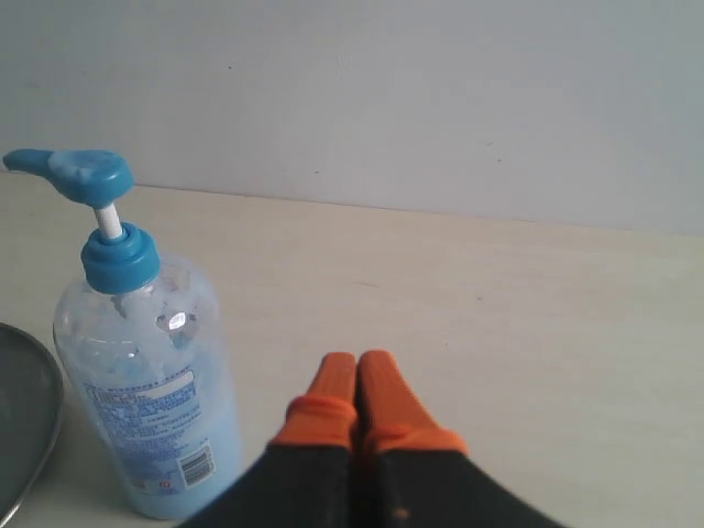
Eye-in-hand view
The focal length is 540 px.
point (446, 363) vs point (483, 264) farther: point (483, 264)
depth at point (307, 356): 19.2 inches
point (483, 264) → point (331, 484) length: 21.5 inches
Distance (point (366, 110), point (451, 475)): 21.7 inches
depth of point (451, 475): 2.8 inches
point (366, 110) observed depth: 23.4 inches
